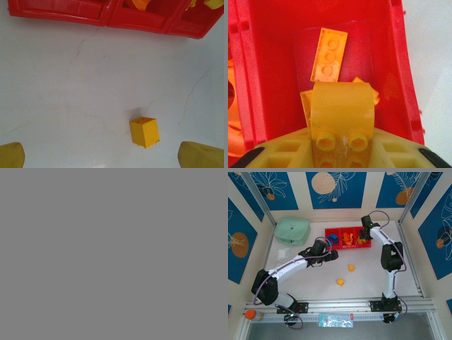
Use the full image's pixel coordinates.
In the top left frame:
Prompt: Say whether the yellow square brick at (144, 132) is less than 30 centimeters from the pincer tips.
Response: Yes.

